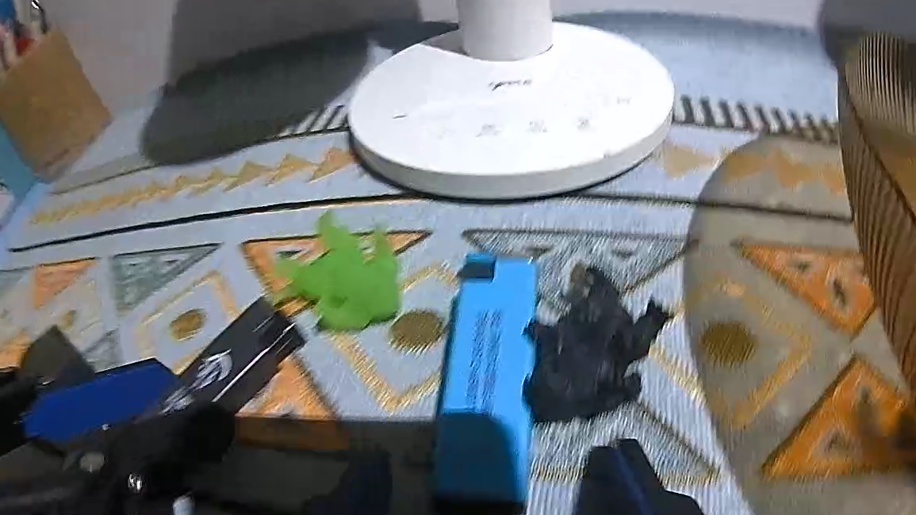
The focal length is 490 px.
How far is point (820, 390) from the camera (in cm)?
12.7
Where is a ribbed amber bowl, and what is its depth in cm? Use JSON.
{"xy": [910, 272], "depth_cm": 7.4}
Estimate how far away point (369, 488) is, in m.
0.098
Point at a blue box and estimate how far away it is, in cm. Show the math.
Position in the image: (485, 375)
Opposite edges: (439, 382), (523, 389)
Size in pixels = √((523 - 439)² + (389 - 382)²) = 84 px
Actual size ≈ 2.2 cm
Distance = focal length · actual size / size in pixels = 490 · 2.2 / 84 = 12.8 cm
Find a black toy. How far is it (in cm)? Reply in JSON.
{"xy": [588, 352], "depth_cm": 12.6}
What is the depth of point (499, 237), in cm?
17.5
